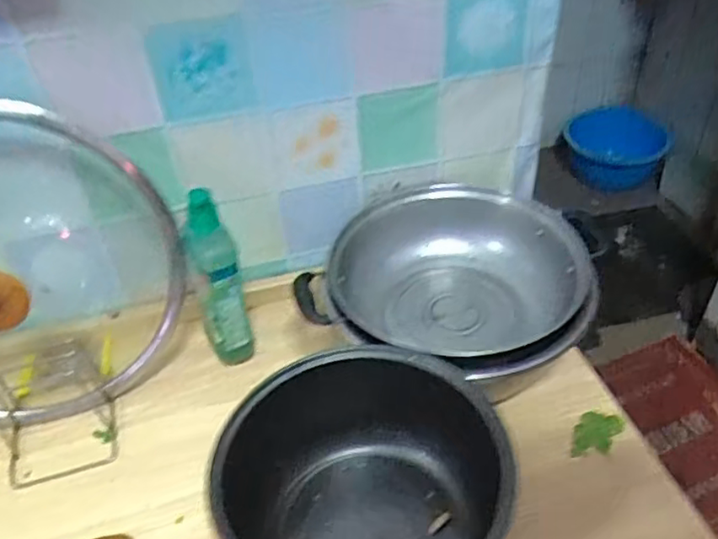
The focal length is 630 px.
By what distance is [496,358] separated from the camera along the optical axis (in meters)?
0.558

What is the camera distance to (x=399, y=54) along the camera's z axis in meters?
0.762

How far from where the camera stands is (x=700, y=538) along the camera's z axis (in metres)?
0.529

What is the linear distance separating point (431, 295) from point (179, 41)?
370 millimetres

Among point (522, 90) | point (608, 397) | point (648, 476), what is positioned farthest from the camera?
point (522, 90)

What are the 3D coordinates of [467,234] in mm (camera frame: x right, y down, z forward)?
(130, -41, 749)

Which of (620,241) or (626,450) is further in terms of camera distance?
(620,241)

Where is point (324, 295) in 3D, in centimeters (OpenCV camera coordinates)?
(-3.4, 2.6, 62.9)

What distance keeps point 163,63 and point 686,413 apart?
138.3 centimetres

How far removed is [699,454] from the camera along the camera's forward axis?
1.391 m

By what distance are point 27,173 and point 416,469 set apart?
478 millimetres

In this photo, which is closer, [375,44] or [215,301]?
[215,301]

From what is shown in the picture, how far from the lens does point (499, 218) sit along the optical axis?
2.424 feet

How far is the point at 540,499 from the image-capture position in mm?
571

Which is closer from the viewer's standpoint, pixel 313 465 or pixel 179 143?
pixel 313 465

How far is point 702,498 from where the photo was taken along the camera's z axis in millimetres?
1303

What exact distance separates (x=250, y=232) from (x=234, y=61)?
0.662 ft

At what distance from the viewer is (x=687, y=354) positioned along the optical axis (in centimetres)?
156.1

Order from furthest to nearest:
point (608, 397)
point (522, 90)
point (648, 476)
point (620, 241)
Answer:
1. point (620, 241)
2. point (522, 90)
3. point (608, 397)
4. point (648, 476)

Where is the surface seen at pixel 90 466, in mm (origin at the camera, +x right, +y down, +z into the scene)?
(-266, 196, 632)

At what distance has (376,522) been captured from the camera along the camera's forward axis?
21.96 inches

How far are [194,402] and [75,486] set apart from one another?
0.444 feet

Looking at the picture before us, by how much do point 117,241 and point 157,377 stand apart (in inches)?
6.25
